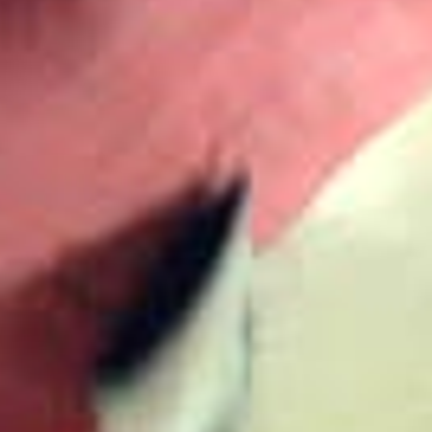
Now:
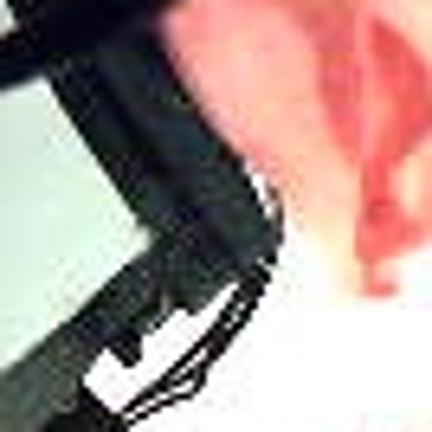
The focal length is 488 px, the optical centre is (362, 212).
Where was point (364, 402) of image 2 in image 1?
out of view
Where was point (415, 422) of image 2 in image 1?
out of view
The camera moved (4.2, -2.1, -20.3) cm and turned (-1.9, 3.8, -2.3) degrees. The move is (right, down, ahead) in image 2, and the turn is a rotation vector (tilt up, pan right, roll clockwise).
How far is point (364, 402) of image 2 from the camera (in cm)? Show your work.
Match in image 1: out of view, so can't triangulate
Estimated depth ≈ 35.9 cm
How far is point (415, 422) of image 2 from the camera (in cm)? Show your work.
Match in image 1: out of view, so can't triangulate
Estimated depth ≈ 39.6 cm
